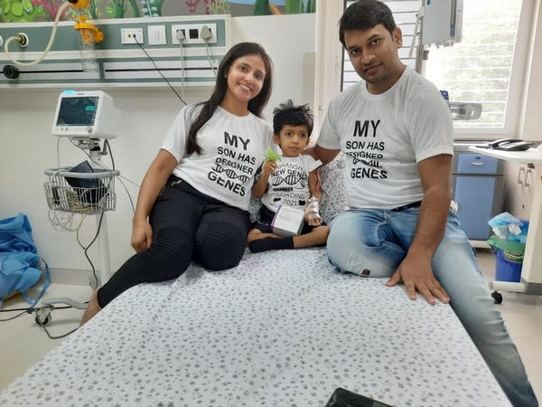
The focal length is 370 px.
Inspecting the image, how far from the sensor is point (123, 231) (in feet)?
7.69

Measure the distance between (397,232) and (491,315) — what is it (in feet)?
1.14

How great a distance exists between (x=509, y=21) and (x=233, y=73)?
2642 mm

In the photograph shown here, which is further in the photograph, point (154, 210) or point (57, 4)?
point (57, 4)

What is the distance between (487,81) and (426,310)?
112 inches

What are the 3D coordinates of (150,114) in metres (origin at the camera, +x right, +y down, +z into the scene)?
(-0.71, -0.52, 2.16)

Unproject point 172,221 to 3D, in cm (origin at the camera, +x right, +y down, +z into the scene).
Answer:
(-35, 6, 129)

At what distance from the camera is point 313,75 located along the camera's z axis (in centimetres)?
194

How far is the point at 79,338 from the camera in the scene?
2.65 feet

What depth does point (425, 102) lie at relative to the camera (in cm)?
118

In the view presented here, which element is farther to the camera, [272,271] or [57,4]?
[57,4]

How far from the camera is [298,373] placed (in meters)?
0.71

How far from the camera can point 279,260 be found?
4.15ft

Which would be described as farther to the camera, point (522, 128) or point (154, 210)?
point (522, 128)

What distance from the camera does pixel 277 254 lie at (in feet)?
4.37

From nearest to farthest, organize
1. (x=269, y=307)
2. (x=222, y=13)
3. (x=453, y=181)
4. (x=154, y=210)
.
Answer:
1. (x=269, y=307)
2. (x=154, y=210)
3. (x=222, y=13)
4. (x=453, y=181)

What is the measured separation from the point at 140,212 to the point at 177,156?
0.91ft

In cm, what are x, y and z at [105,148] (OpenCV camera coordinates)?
(-83, -27, 185)

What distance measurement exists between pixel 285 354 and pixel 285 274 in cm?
40

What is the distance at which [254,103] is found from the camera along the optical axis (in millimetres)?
1715

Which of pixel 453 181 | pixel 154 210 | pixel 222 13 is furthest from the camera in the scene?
pixel 453 181

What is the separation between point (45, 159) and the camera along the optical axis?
7.63 ft

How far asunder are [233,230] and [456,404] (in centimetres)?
85
